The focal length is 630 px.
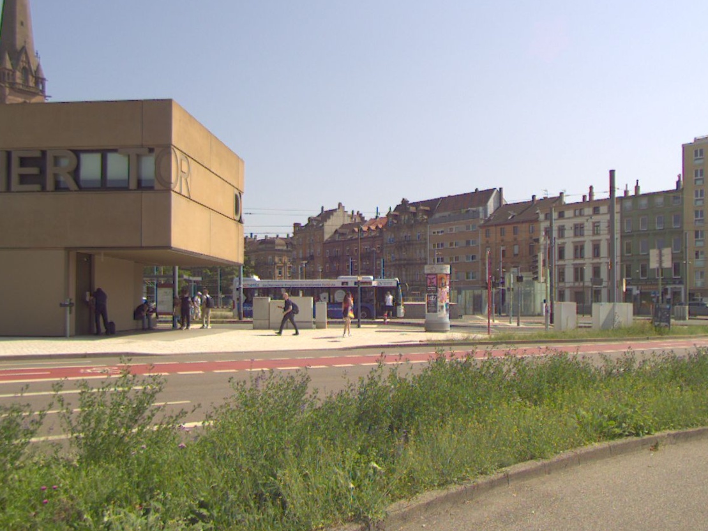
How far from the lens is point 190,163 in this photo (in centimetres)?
2282

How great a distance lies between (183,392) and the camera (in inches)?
371

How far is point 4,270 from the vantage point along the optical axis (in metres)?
20.7

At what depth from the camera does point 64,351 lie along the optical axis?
15.7 metres

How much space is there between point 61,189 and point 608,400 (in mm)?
19217

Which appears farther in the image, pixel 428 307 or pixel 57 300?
pixel 428 307

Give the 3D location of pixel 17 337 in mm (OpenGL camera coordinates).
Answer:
(-9743, -2022, -18084)

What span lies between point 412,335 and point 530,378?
47.4 ft

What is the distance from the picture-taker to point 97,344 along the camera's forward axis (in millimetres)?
16449

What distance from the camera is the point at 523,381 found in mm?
7208

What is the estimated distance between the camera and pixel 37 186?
20.8 m

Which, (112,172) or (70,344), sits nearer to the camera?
(70,344)

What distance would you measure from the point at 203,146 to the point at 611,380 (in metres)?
19.7

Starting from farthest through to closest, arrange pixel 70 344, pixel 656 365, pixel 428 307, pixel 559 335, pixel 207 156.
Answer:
1. pixel 428 307
2. pixel 207 156
3. pixel 559 335
4. pixel 70 344
5. pixel 656 365

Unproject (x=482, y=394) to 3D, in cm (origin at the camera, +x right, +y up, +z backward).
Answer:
(124, -119, -600)

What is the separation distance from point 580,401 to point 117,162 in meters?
18.2

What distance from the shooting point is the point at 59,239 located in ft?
67.6

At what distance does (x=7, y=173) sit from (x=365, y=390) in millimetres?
19440

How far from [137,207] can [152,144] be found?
6.56 feet

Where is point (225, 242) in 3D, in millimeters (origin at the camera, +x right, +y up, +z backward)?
(-5581, 919, -27304)

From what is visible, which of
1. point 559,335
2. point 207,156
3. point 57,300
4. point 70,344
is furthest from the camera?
point 207,156

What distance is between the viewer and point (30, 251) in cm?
2071

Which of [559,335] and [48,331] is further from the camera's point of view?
[559,335]
